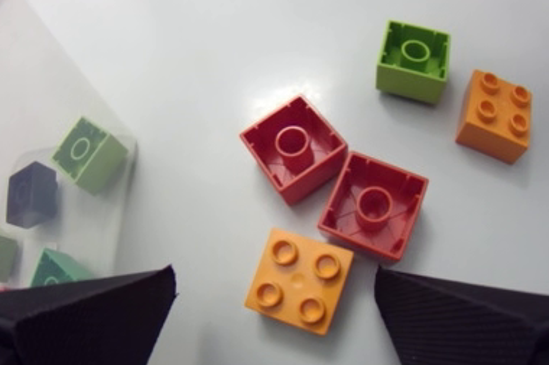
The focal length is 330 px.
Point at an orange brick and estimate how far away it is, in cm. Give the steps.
Position in the image: (298, 282)
Edge pixels: (284, 322), (313, 239)
Apparent size = sqrt((313 - 284)^2 + (322 - 239)^2) = 88 px
Physical size ≈ 3.1 cm
Distance from the camera = focal length * physical size / apparent size = 330 * 3.1 / 88 = 11.6 cm
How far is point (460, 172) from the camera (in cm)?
12.8
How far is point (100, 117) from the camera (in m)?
0.13
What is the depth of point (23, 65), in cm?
8.1
